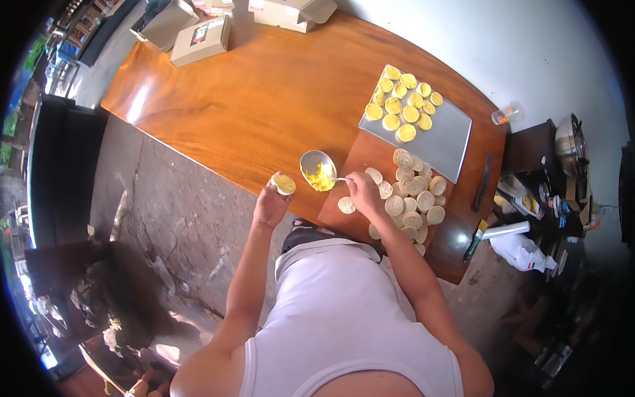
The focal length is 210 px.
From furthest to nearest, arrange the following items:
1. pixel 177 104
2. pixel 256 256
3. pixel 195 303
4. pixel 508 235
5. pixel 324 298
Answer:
pixel 195 303
pixel 508 235
pixel 177 104
pixel 256 256
pixel 324 298

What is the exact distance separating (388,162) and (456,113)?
435 millimetres

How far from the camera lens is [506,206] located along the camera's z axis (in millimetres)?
1247

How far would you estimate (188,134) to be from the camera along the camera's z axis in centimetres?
68.2

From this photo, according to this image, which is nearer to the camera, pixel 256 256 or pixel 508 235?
pixel 256 256

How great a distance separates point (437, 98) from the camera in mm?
687

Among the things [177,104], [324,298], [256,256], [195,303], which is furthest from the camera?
[195,303]

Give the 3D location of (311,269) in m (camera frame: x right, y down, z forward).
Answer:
(-0.011, 0.144, 0.411)

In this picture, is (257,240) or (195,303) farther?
(195,303)

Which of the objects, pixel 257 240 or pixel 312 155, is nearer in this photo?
pixel 257 240

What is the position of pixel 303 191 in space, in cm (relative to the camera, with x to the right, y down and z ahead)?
(-4.7, -2.2, 69.4)

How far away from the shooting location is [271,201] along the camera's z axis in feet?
1.779

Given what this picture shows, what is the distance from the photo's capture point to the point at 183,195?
1.455m

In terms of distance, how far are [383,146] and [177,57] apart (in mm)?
938

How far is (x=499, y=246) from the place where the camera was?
126.0cm

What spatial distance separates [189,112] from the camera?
2.242 feet

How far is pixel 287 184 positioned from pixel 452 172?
636 mm

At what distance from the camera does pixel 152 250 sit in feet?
4.737

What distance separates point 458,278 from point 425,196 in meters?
0.448

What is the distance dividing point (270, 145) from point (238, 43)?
53.0cm

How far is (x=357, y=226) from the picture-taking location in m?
0.681

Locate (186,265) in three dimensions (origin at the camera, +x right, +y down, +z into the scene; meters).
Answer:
(-1.099, 0.571, 1.450)

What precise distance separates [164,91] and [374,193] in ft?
3.204
